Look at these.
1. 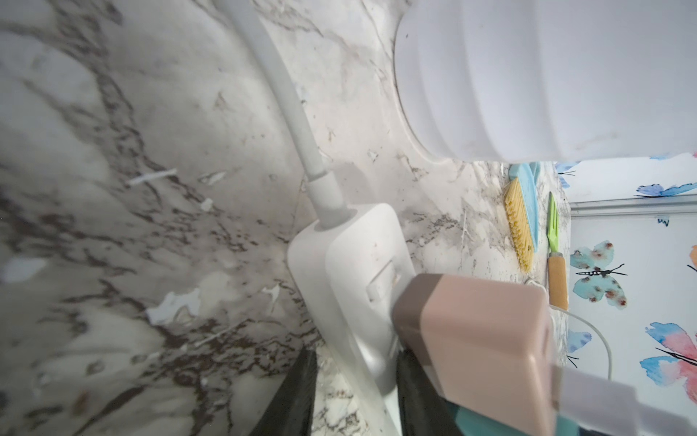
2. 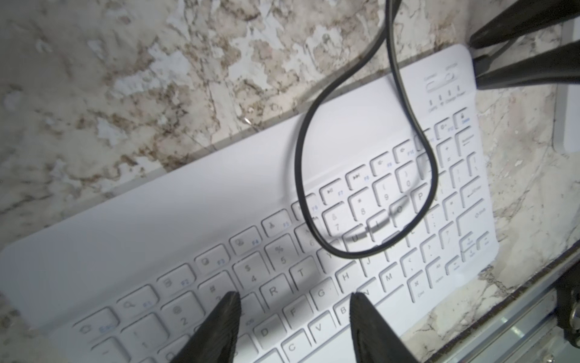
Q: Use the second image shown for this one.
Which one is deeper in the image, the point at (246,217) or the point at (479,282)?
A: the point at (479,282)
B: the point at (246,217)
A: A
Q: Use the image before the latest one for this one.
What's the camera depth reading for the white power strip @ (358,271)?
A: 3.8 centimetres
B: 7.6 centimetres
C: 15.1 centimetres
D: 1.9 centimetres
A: B
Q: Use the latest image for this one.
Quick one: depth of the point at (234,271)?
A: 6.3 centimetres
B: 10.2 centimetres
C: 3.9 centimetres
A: B
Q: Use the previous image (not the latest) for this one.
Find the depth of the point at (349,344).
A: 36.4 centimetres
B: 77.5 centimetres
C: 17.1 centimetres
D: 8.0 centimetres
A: D
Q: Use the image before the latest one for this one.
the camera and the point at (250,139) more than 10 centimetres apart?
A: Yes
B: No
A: B
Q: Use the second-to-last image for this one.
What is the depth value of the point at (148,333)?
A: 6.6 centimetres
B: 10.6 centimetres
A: A
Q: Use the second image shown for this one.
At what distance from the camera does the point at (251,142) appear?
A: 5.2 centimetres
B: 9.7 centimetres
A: B
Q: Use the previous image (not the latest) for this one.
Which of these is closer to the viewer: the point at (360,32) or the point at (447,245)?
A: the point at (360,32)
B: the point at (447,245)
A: A
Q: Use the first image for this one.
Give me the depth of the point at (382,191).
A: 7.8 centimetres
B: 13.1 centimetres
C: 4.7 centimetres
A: B
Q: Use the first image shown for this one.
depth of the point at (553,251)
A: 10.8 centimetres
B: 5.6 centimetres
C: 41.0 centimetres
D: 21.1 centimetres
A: C
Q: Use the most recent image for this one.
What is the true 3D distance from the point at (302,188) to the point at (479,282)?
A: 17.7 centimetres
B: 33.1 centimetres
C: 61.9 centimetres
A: A
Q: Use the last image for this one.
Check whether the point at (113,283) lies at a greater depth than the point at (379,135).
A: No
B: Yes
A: A
